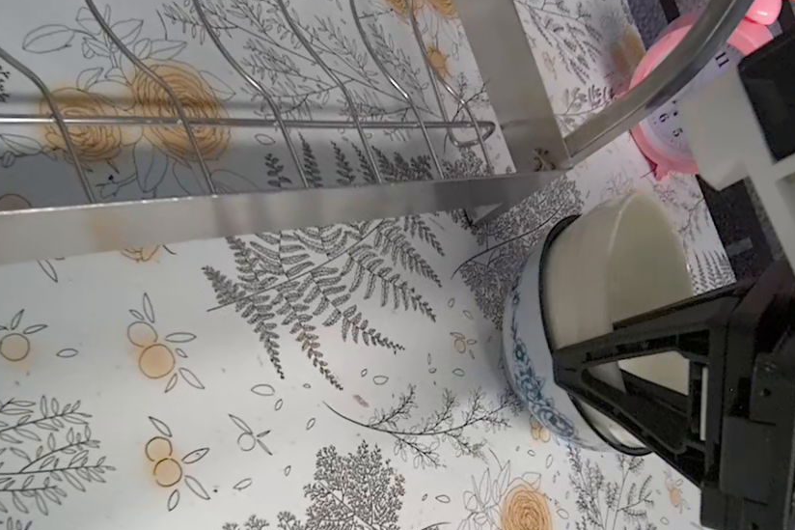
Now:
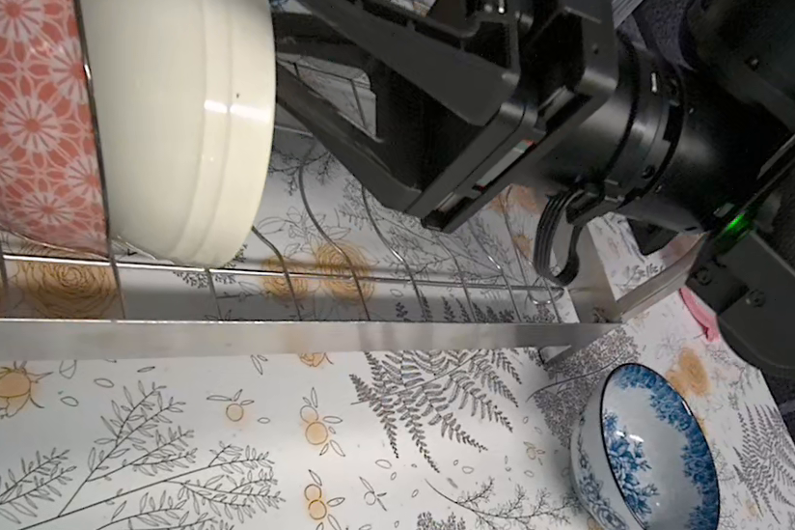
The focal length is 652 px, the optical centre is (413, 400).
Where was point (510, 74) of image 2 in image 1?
moved
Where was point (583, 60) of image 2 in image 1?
moved
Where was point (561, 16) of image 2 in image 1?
moved
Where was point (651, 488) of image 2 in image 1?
hidden
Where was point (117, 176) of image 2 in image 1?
out of view
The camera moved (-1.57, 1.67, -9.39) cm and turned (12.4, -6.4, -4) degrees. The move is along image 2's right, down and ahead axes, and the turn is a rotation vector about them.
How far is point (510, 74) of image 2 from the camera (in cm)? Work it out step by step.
Same point in image 1: it moved, so can't triangulate
Depth ≈ 18.4 cm
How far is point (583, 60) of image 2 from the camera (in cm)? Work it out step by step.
Same point in image 1: it moved, so can't triangulate
Depth ≈ 18.5 cm
